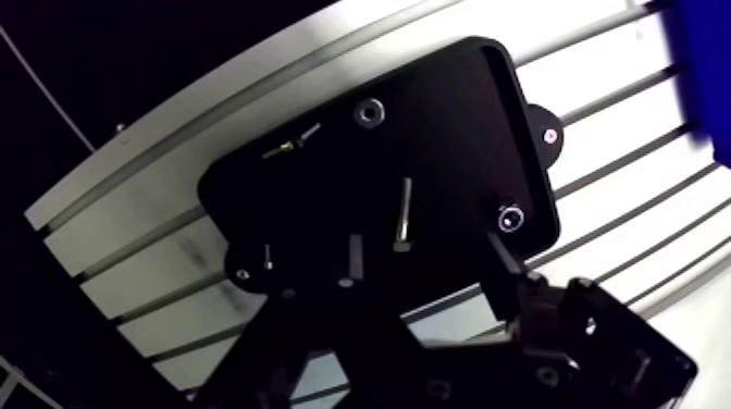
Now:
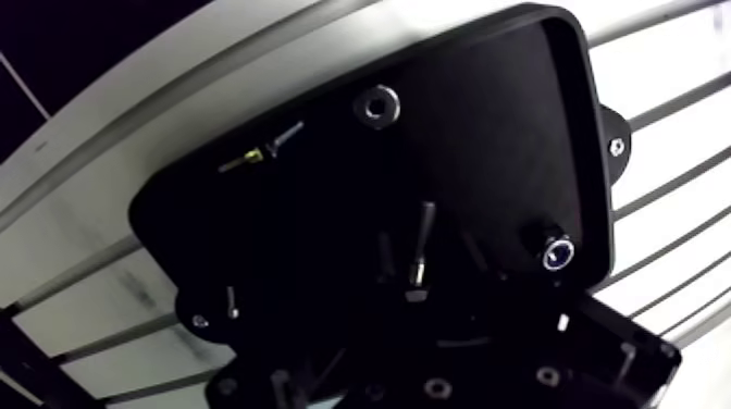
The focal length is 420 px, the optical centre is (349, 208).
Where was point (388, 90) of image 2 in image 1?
[376, 101]
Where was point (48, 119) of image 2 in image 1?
[133, 122]
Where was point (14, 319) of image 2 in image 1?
[82, 286]
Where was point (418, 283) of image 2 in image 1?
[403, 238]
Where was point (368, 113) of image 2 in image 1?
[363, 117]
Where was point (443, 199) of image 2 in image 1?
[418, 176]
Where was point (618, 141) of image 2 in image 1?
[551, 132]
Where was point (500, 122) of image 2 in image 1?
[456, 121]
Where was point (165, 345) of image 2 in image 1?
[211, 301]
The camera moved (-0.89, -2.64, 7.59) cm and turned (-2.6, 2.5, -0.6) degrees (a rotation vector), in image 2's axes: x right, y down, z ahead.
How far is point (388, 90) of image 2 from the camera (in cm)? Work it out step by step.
In image 1: (376, 101)
Lens distortion: small
Corrected for the turn = (376, 101) rotated by (2.6, -2.5, 0.6) degrees = (359, 81)
Parallax in x = 359 - 388 = -29 px
Pixels from centre = 359 - 349 = 10 px
Depth = (focal length * move right - pixels from centre * move ahead) / parallax = (420 * (-0.89) - 10 * 7.59) / (-29) = (-373.8 - 75.9) / (-29) = -449.7 / (-29) = 15.5 cm
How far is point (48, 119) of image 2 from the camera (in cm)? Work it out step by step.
In image 1: (133, 122)
Lens distortion: too large to triangulate
Depth: about 15.3 cm
